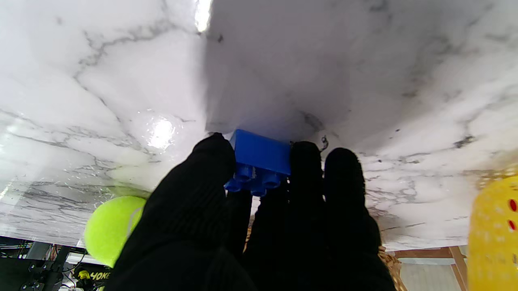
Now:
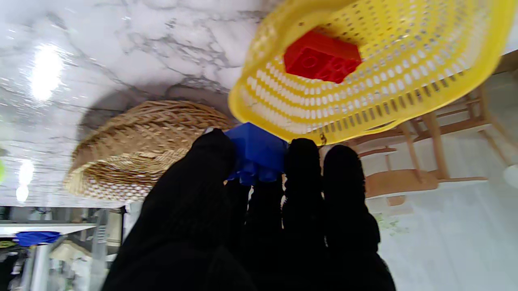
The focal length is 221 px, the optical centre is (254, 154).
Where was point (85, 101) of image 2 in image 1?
hidden
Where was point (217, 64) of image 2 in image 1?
[398, 201]
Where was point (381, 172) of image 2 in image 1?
out of view
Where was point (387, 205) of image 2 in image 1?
out of view
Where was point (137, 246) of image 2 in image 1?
on the gripper
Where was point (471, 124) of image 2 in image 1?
out of view
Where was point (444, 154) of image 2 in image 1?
out of view
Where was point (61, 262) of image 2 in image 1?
out of view
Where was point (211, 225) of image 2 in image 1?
on the gripper
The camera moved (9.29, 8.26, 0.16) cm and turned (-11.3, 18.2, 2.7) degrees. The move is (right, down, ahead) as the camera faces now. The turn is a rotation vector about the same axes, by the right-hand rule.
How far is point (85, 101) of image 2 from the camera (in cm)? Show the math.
Same point in image 1: hidden, so can't triangulate
Depth by eye ≈ 24.4 cm
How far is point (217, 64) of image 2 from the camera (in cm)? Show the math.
Same point in image 1: (398, 201)
Lens distortion: small
Without the rotation = (398, 201) rotated by (11.3, -18.2, -2.7) degrees = (312, 149)
Disparity in x = 312 - 217 = 95 px
Pixels from centre = 312 - 254 = 58 px
Depth = (focal length × move right - pixels from centre × move ahead) / disparity = (221 × 9.29 - 58 × 0.16) / 95 = (2053.09 - 9.28) / 95 = 2043.81 / 95 = 21.5 cm
